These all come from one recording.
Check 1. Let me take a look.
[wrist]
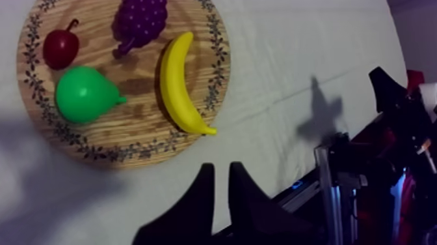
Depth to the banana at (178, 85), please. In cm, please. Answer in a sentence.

From the look of it, the banana at (178, 85) is 34.4 cm from the camera.

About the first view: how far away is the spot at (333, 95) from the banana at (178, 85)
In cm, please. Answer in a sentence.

Taking depth into account, the banana at (178, 85) and the spot at (333, 95) are 39.5 cm apart.

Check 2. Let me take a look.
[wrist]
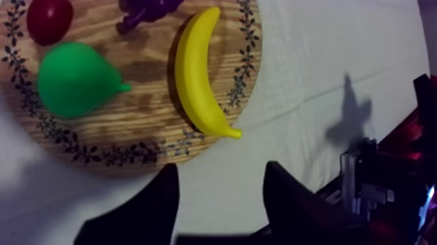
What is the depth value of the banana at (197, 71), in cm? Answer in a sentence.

From the look of it, the banana at (197, 71) is 26.7 cm from the camera.

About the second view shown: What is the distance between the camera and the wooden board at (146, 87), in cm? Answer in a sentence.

The scene depth at the wooden board at (146, 87) is 27.9 cm.

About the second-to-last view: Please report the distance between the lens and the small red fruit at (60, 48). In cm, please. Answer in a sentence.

The small red fruit at (60, 48) is at a depth of 26.1 cm.

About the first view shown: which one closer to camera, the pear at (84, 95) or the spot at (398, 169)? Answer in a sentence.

Of the pear at (84, 95) and the spot at (398, 169), the one in front from the camera's view is the pear at (84, 95).

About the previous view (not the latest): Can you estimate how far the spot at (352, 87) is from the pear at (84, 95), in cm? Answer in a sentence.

The estimated distance from the spot at (352, 87) to the pear at (84, 95) is 61.9 cm.

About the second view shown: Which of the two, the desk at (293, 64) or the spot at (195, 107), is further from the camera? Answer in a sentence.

Of the desk at (293, 64) and the spot at (195, 107), the one sitting further away is the desk at (293, 64).

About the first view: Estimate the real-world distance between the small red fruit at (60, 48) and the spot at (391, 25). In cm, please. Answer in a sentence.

A string stretched from the small red fruit at (60, 48) to the spot at (391, 25) would measure 114.3 cm.

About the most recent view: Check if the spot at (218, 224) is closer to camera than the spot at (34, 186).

Nope

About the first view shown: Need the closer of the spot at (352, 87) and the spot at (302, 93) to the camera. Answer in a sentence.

Measured from the camera, the closer of the spot at (352, 87) and the spot at (302, 93) is the spot at (302, 93).

